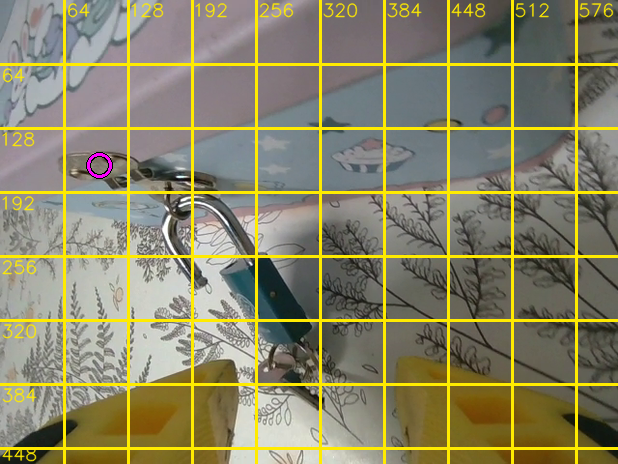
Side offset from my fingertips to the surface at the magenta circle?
About 0.047 m left.

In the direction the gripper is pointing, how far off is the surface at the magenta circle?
Around 0.011 m forward.

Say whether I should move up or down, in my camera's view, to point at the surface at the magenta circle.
Move the hand up.

